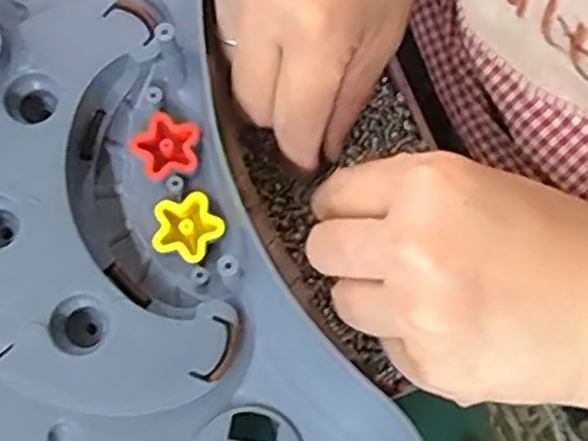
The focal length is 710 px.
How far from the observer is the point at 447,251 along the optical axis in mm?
197

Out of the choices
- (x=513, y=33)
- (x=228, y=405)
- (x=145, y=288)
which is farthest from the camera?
(x=145, y=288)

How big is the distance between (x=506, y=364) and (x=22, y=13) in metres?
0.228

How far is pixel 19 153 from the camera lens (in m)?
0.268

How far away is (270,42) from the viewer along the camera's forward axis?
0.238 m

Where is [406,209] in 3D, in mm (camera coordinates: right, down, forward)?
(32, -3, 206)

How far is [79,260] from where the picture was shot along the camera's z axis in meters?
0.259

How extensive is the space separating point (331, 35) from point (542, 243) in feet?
0.301

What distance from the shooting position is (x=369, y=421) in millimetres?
244

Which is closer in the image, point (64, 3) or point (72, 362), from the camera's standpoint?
point (72, 362)

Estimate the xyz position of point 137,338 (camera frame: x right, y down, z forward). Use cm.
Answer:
(-5.5, 4.2, 25.3)

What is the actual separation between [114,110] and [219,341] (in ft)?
0.356

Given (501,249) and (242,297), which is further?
(242,297)

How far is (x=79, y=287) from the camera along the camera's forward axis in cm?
25.6

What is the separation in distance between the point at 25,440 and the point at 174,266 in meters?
0.079

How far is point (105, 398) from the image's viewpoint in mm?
249

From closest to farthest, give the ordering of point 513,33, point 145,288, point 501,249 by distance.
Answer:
point 501,249, point 513,33, point 145,288

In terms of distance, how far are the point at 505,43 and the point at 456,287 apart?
90 millimetres

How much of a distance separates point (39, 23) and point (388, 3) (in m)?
0.138

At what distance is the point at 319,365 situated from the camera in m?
0.252

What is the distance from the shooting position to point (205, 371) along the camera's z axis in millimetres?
251

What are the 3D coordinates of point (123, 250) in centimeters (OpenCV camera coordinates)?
(-6.8, 1.2, 28.4)
